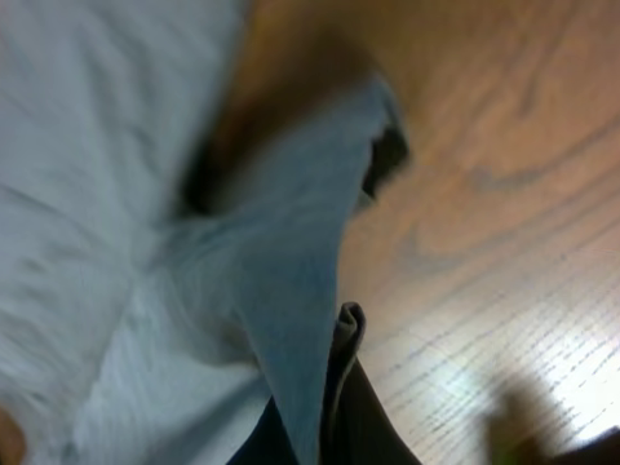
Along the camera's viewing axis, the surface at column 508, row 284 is 282 millimeters out.
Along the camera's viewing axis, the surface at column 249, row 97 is 338 millimeters out.
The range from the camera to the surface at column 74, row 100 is 392 millimeters.
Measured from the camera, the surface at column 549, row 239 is 269 millimeters away.
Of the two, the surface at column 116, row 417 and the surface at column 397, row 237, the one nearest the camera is the surface at column 397, row 237.
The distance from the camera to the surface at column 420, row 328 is 309 millimeters.
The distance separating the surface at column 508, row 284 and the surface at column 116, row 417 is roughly 413 millimeters.
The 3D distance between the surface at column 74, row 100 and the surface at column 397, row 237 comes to 321 millimeters.
